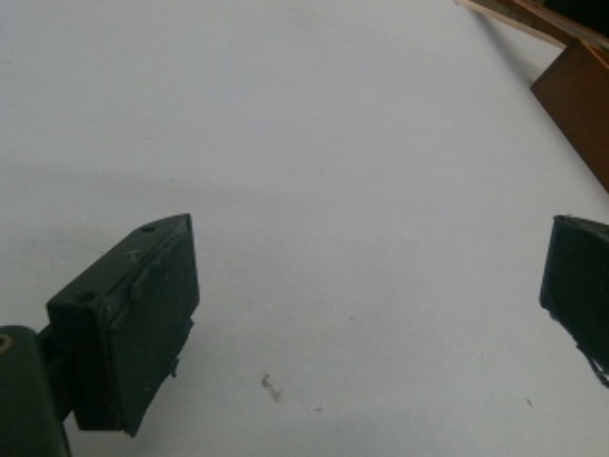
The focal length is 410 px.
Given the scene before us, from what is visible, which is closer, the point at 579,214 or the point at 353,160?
the point at 353,160

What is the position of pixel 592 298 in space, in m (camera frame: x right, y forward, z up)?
(0.058, 0.079, -0.014)

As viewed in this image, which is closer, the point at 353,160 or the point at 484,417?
the point at 484,417

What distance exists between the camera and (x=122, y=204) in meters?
0.14

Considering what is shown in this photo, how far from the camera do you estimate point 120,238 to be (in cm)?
13.0

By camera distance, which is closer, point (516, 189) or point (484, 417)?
point (484, 417)

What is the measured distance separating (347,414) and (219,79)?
0.15 metres

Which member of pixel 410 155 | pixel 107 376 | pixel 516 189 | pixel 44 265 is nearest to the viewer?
pixel 107 376

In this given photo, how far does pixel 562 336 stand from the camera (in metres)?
0.18

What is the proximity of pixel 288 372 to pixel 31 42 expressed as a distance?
15.8cm

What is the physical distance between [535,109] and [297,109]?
0.24 meters

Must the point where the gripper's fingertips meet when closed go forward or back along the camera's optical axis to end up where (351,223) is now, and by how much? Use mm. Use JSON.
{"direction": "forward", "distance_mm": 60}

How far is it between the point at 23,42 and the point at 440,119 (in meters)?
0.21

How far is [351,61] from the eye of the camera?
255 millimetres

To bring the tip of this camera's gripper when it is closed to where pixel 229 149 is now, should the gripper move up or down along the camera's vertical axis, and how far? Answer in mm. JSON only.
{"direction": "up", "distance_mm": 34}

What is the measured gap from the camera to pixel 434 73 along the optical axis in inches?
11.61

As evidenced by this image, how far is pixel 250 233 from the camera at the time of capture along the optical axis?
5.87 inches

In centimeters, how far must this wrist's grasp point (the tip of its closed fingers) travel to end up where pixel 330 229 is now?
5.4

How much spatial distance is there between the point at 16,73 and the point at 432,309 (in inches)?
6.96

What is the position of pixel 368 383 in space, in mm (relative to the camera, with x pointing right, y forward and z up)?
(20, 130, -49)

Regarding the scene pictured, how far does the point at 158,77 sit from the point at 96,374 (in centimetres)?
14.9

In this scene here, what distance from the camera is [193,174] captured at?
0.510 feet

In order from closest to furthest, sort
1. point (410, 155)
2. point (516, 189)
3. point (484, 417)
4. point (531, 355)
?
point (484, 417), point (531, 355), point (410, 155), point (516, 189)

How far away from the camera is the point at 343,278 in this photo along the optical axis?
152 mm

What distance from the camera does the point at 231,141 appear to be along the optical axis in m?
0.17

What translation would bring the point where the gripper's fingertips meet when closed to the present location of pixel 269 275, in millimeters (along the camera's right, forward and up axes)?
(-28, 31, -14)

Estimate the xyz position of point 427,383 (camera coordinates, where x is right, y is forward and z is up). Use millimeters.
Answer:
(42, 138, -53)
